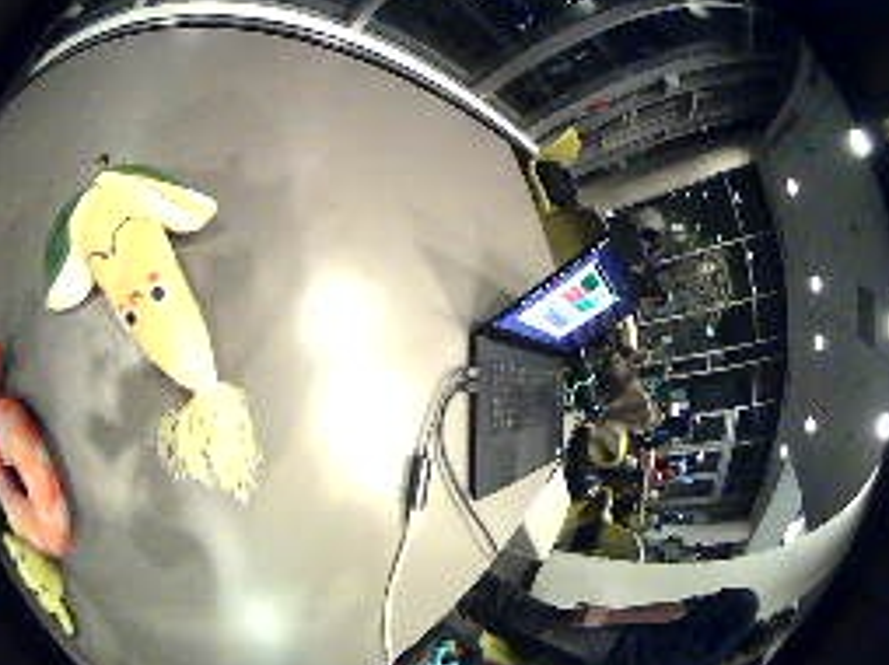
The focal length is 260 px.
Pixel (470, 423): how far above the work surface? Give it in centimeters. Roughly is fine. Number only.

0

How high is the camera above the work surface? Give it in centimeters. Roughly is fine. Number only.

24

